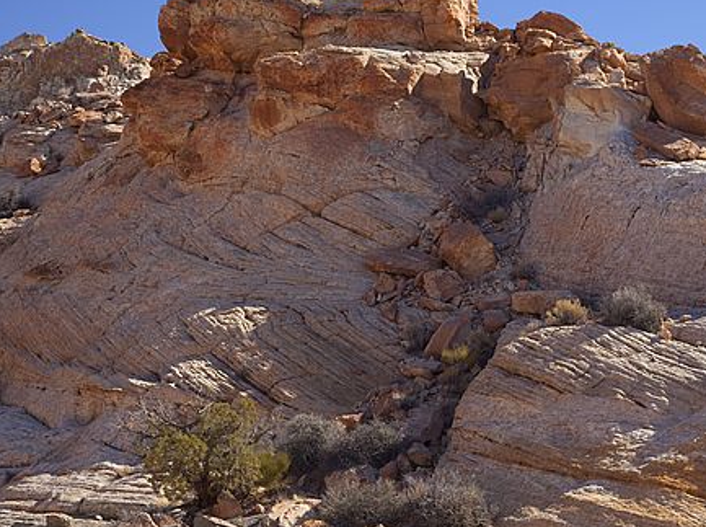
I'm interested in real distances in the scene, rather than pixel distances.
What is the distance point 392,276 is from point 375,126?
13.7ft

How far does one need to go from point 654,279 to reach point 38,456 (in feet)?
35.7

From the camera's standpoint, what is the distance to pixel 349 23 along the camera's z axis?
96.2 ft

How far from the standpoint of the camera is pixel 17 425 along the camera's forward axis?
945 inches

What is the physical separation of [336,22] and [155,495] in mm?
13435

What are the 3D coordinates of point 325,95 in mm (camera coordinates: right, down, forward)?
(-568, -3526, 27532)

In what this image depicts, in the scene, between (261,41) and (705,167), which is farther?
(261,41)

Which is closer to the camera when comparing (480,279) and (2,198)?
(480,279)

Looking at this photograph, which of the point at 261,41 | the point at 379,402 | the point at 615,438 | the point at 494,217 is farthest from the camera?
the point at 261,41

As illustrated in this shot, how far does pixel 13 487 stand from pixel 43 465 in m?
1.19

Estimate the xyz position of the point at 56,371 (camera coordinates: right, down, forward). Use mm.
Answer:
(-5483, 2004, 24771)

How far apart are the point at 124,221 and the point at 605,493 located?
14484mm

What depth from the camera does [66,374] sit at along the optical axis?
24447 mm

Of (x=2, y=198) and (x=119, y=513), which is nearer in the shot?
(x=119, y=513)

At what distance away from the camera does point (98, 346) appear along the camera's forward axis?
24557 millimetres

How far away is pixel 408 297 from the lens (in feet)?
77.6

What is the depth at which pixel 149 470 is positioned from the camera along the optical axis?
19800 millimetres

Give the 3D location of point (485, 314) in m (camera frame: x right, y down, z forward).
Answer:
(2.23, 0.85, 21.88)

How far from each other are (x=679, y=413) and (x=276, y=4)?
1596cm

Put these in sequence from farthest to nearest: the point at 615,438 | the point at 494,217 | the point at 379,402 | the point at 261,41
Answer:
the point at 261,41 > the point at 494,217 > the point at 379,402 > the point at 615,438

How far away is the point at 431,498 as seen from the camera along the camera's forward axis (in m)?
17.0

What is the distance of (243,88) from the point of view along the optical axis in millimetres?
29416

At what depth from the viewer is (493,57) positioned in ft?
94.0
